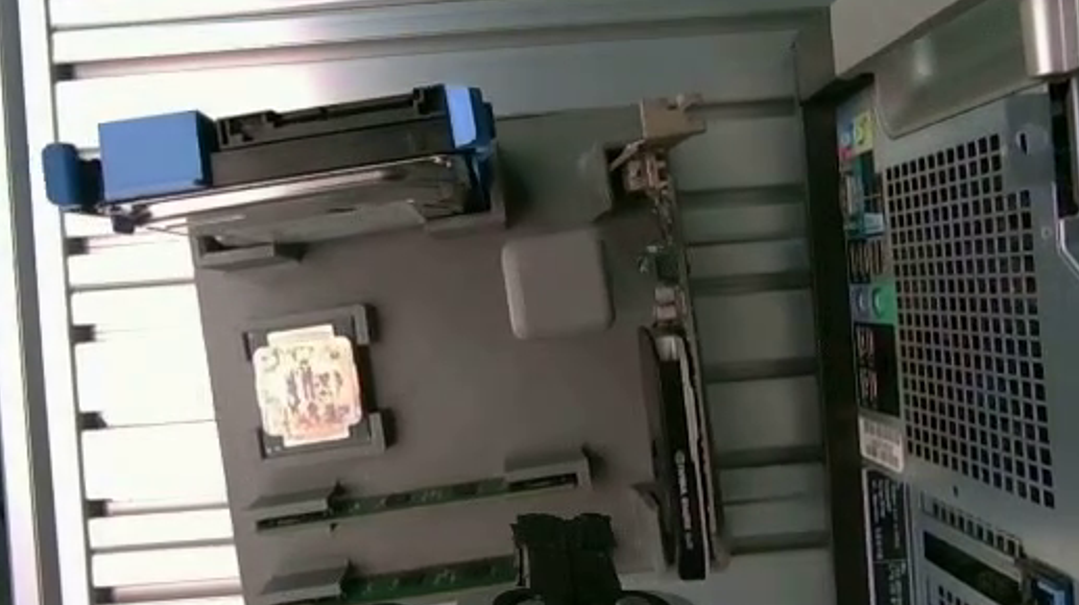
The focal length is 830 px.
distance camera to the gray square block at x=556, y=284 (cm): 23
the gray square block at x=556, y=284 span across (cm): 3
